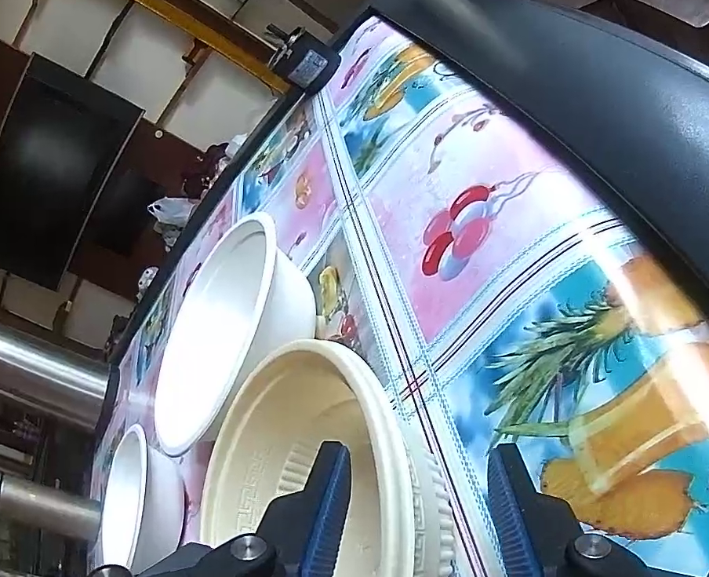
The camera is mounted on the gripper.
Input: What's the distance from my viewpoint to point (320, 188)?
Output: approx. 0.4 m
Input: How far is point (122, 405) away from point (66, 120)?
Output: approx. 2.0 m
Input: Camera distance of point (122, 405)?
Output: approx. 0.6 m
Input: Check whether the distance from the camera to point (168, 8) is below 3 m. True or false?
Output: true
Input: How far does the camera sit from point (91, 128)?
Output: approx. 2.0 m
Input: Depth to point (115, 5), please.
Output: approx. 1.8 m
